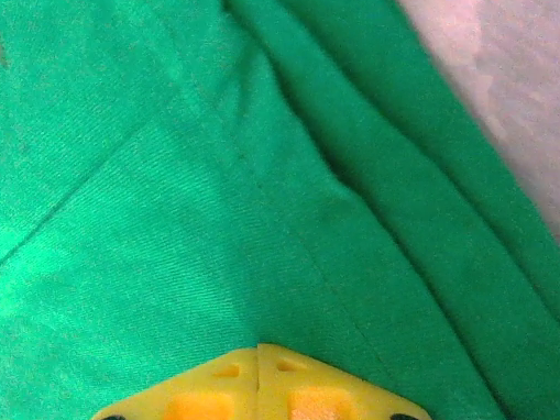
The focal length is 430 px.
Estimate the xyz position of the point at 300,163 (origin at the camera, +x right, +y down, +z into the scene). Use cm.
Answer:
(0.4, -0.8, 7.5)

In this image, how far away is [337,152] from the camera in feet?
0.240

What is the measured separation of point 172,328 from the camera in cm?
9.4

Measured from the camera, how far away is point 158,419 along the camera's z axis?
0.065 metres

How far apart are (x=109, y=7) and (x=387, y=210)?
71mm

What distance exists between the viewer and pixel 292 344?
82 millimetres

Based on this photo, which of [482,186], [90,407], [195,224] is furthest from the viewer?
[90,407]

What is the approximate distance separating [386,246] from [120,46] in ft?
0.221

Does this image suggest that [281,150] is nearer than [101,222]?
Yes

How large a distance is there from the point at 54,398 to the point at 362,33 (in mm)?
127

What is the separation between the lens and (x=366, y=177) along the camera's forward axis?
0.072 m

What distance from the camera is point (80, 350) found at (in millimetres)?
111

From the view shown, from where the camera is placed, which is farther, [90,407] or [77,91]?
[90,407]

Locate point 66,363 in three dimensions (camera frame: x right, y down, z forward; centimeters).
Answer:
(-5.9, 4.3, 11.6)

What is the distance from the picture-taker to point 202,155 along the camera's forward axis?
8.2cm

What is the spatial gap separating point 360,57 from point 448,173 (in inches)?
0.88

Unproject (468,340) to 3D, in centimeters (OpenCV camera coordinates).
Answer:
(3.0, 2.1, 7.0)

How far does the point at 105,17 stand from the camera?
9.0 cm

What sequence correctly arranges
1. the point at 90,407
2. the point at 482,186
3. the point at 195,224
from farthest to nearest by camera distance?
the point at 90,407
the point at 195,224
the point at 482,186

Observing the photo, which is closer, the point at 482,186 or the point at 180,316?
the point at 482,186

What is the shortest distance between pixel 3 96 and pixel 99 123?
38 mm

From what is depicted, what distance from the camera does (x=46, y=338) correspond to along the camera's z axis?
0.117m

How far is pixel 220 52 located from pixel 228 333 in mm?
55
